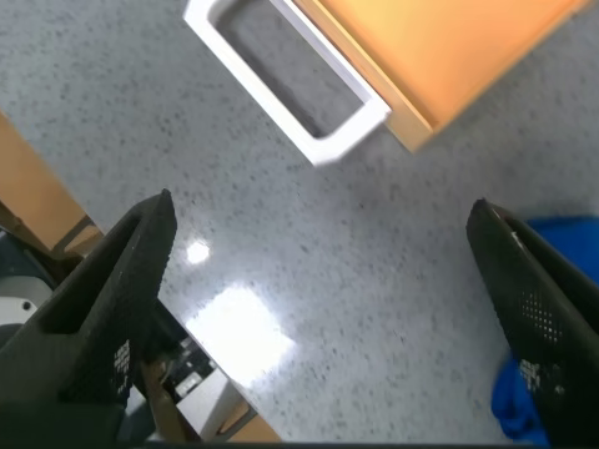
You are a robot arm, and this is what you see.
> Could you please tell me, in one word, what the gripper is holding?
Nothing
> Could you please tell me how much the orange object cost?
I'm sorry, but I can't tell its price from a photo.
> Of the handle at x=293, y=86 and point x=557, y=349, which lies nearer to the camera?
point x=557, y=349
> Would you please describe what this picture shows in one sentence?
A wrist camera looks down past two dark gripper fingers at a speckled grey surface, with an orange drawer-like object with a white handle at the top, something blue at the right and a cluttered area at the lower left.
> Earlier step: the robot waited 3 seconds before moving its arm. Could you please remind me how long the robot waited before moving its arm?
It waited 3 seconds.
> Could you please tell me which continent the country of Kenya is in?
Kenya is in Africa.
